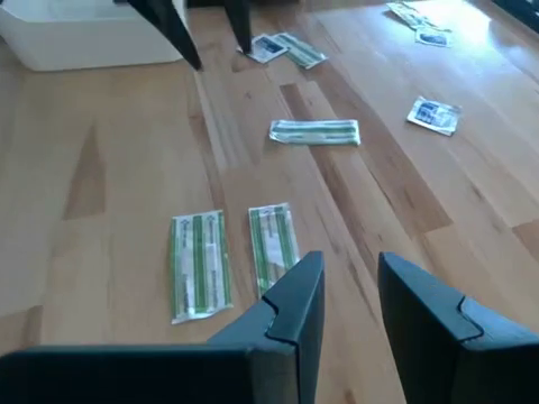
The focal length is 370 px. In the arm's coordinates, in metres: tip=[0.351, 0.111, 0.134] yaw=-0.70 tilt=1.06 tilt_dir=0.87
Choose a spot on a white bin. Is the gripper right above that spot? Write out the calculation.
White bin: pixel (63, 34)
Going straight down, the gripper lands at: (339, 388)
Offset right in the picture: about -0.282 m
Offset up in the picture: about 0.321 m
Picture right, in the arm's axes = (cos(yaw), sin(yaw)) = (cos(-0.70), sin(-0.70)) = (0.765, -0.644)
Picture up, in the arm's axes = (-sin(yaw), cos(yaw)) = (0.644, 0.765)
Move = offset right * picture right + offset up * picture up = -0.282 * (0.765, -0.644) + 0.321 * (0.644, 0.765) = (-0.009, 0.427) m
Target = tip + move = (0.351, 0.111) + (-0.009, 0.427) = (0.342, 0.538) m
Distance to move = sqrt((-0.009)^2 + 0.427^2) = 0.427 m
Lined up (within 0.02 m)? 0.427 >= 0.02, so no
